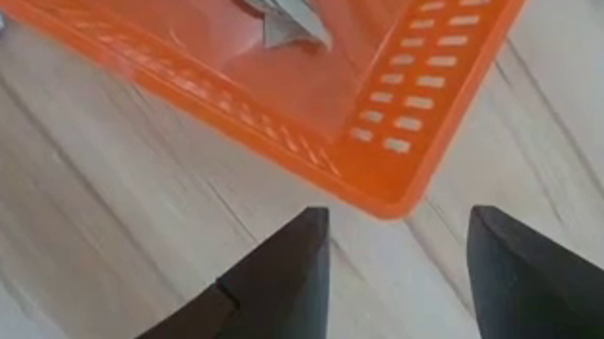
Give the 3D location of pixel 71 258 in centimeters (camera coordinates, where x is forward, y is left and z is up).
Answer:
(20.7, 7.4, -2.8)

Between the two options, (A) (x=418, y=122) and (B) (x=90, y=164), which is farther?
(B) (x=90, y=164)

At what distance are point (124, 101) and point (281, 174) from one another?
57 millimetres

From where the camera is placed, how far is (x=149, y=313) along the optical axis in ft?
0.699

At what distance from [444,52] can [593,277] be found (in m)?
0.114

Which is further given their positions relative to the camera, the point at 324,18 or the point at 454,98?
the point at 324,18

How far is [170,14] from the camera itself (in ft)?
0.660

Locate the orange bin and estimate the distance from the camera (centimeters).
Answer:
(385, 166), 17.8 centimeters

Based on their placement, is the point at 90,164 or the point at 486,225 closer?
the point at 486,225

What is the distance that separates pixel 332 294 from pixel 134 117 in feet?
0.300

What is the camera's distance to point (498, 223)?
9.7 centimetres

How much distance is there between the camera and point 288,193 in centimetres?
21.7

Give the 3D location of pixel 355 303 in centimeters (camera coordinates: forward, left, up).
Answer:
(22.5, -1.9, -4.8)

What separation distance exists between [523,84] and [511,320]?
6.33 inches

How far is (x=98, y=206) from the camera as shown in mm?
207

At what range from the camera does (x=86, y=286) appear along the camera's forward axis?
8.22 inches

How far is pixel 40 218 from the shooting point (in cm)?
20.4

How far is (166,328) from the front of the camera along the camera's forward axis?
6.7 cm
